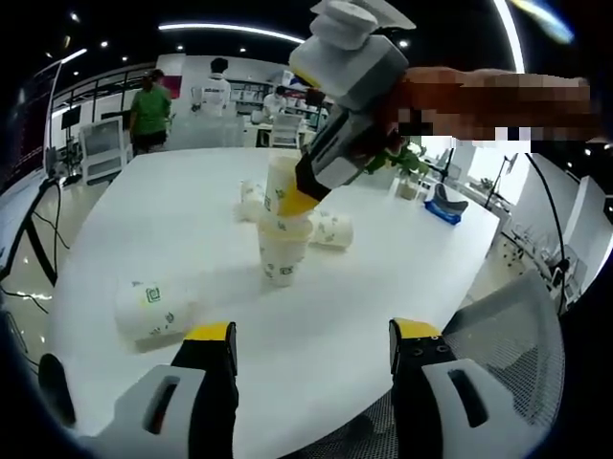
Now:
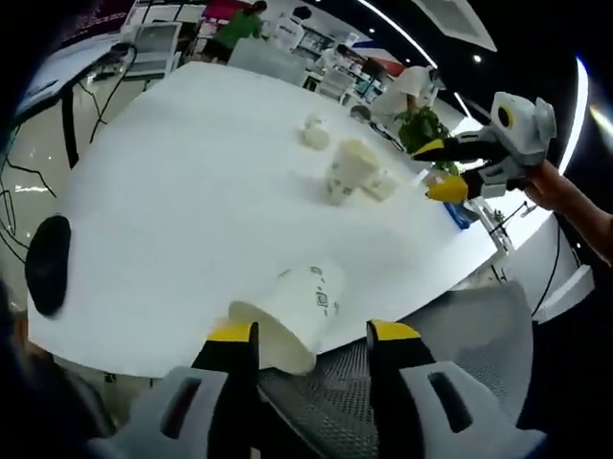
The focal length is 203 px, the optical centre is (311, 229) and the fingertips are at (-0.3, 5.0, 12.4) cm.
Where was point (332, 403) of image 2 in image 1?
out of view
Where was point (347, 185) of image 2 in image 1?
[282, 266]
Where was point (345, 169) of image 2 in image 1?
[270, 251]
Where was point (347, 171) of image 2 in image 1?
[272, 253]
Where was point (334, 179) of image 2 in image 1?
[267, 263]
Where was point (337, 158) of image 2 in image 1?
[260, 239]
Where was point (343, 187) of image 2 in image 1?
[279, 269]
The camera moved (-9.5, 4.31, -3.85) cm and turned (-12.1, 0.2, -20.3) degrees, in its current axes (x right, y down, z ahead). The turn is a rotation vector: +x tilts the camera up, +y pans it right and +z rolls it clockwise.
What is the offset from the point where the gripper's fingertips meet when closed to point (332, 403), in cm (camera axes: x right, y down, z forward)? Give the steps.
Match in image 1: out of view, so can't triangulate
Estimated depth: about 13.7 cm
Right of the camera: about 2.0 cm
Down from the camera: about 16.2 cm
Offset = (right, down, depth) - fingertips = (2.0, 16.2, 13.7) - (-0.3, 5.0, 12.4) = (2.3, 11.2, 1.3) cm
Between the fingers? no
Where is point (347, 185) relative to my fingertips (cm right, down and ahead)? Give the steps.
Match in image 1: (282, 266)
Lens distortion: small
Corrected for the turn = (282, 266) rotated by (12.1, -0.2, 20.3) degrees = (278, 211)
Parallax in x = 278 - 347 = -69 px
Pixels from centre = 278 - 311 = -33 px
Depth = (focal length * move right - pixels from centre * move ahead) / parallax = (203 * (-9.5) - (-33) * (-3.85)) / (-69) = (-1928.5 - 127.05) / (-69) = -2055.55 / (-69) = 29.8 cm
Right of the camera: about 5.4 cm
Down from the camera: about -6.6 cm
Offset = (right, down, depth) - fingertips = (5.4, -6.6, 29.8) - (-0.3, 5.0, 12.4) = (5.7, -11.6, 17.4) cm
Between the fingers? no
